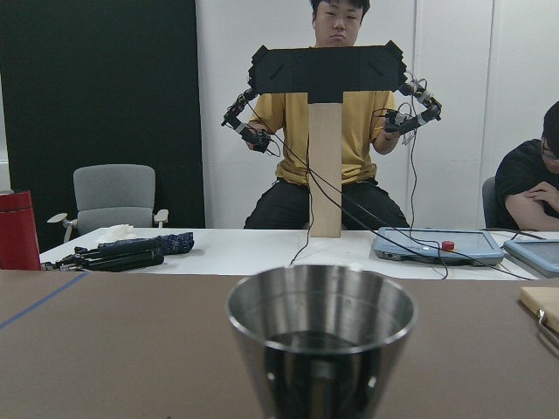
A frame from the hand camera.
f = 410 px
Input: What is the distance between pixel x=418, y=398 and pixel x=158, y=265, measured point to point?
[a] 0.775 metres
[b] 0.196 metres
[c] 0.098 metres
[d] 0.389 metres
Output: a
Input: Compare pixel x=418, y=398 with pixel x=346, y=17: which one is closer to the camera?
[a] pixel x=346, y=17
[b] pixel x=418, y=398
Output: b
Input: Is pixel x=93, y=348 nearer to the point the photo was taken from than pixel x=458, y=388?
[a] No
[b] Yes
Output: a
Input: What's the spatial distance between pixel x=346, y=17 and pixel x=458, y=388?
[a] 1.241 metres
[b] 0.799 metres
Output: a
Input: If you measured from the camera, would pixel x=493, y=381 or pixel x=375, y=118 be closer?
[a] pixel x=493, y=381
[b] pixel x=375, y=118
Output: a
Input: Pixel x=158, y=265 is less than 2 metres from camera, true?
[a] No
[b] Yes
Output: b
